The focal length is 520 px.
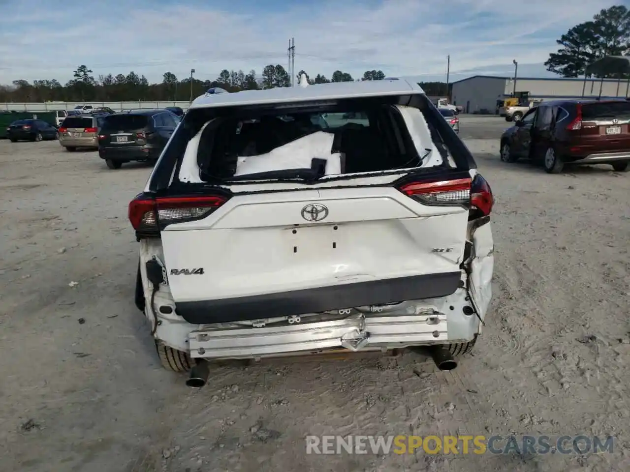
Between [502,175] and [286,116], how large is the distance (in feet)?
28.6

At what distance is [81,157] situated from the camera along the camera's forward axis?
2011cm

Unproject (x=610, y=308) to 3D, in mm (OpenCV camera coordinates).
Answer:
(2476, 604, 4383)

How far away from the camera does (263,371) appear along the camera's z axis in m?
3.64

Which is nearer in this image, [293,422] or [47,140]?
[293,422]

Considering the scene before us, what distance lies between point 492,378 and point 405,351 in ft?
2.08

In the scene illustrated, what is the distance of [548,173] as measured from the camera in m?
11.8

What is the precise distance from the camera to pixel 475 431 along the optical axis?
290 centimetres

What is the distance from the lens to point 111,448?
287 centimetres

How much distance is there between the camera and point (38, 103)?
6762 cm

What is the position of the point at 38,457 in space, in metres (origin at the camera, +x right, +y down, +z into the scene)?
(-1.48, 1.18, 2.79)

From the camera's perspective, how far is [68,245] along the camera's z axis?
22.8 ft

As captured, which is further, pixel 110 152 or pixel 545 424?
pixel 110 152

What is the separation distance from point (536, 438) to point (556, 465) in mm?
217

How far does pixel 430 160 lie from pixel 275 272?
1074 mm

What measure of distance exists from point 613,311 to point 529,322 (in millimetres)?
730

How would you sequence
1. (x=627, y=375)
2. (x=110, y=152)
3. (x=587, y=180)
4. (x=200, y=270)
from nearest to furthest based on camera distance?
(x=200, y=270), (x=627, y=375), (x=587, y=180), (x=110, y=152)

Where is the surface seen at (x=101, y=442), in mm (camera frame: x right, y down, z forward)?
(-1192, 1153, 2922)

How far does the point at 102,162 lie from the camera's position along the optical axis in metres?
17.9

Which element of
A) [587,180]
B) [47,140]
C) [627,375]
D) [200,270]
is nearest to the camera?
[200,270]

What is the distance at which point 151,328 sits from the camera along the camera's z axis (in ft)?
9.96

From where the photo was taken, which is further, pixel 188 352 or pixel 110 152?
pixel 110 152

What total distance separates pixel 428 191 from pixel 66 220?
748cm
